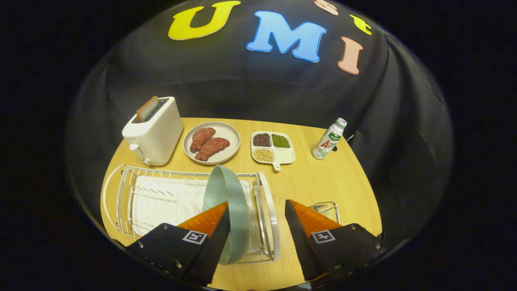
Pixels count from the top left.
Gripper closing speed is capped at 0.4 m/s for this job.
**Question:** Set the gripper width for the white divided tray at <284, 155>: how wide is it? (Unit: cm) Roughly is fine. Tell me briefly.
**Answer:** The real-world width of the white divided tray at <284, 155> is close to 15 cm.

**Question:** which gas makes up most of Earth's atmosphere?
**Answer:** nitrogen

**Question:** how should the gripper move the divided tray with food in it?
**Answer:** keep it level, move slowly

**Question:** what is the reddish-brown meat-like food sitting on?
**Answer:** It is on a round, pale plate next to the toaster.

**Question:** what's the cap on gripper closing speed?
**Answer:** 0.4 m/s

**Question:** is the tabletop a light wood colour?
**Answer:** Yes, the tabletop is light wood coloured.

